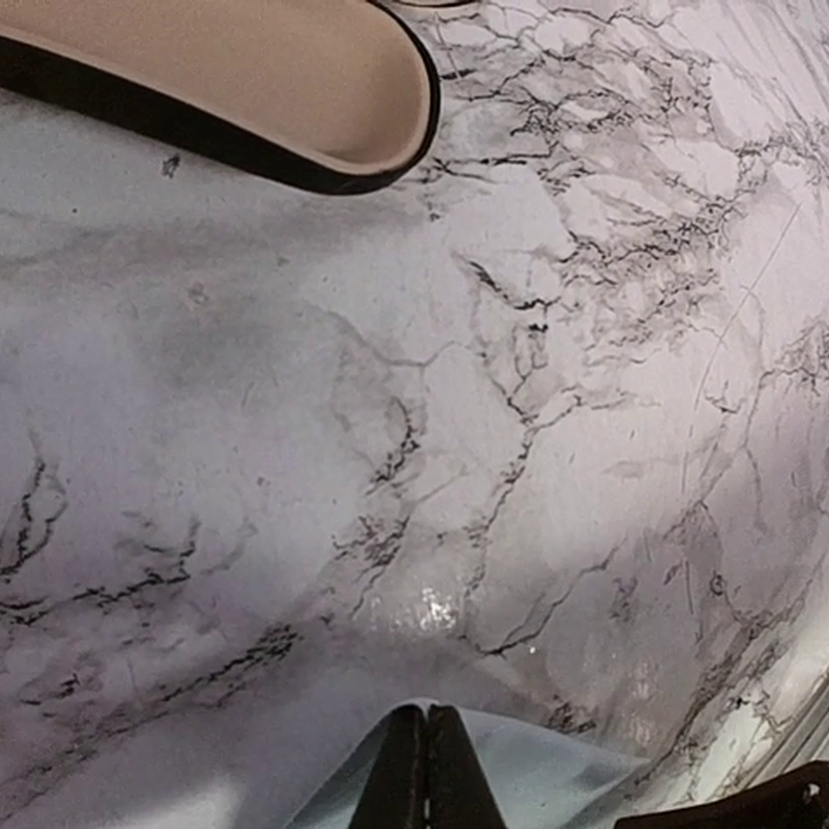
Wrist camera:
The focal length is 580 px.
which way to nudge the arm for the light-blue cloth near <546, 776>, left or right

Right.

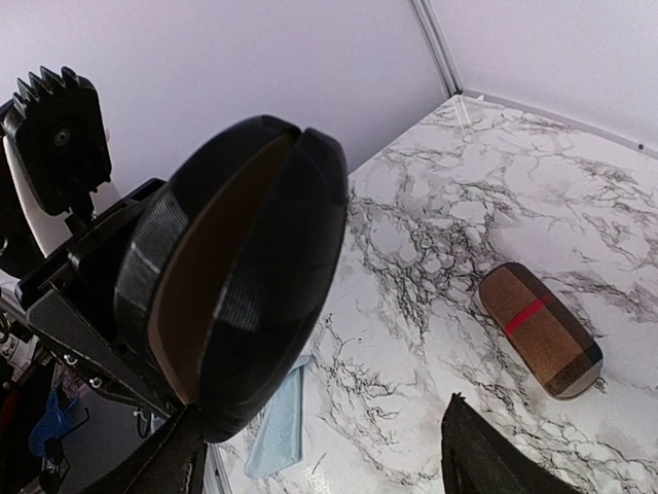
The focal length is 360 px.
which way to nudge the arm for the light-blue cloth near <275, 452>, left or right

Left.

